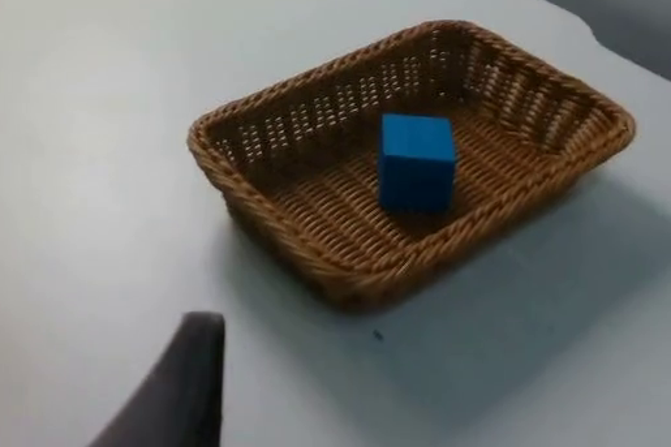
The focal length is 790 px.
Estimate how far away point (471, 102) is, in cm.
69.8
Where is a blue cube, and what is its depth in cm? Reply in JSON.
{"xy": [417, 157], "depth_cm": 55.7}
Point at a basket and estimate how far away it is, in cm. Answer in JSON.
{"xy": [287, 153], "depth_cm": 62.8}
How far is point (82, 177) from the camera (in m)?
0.619
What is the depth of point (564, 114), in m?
0.628
